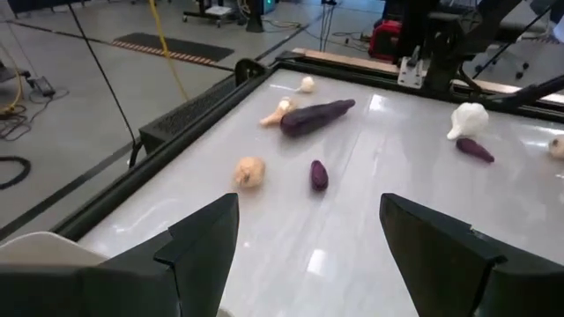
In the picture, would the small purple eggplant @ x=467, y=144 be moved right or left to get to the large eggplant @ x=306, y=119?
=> left
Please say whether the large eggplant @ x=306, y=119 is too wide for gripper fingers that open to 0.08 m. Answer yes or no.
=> no
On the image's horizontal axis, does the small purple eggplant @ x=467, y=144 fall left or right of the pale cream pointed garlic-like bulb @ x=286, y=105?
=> right
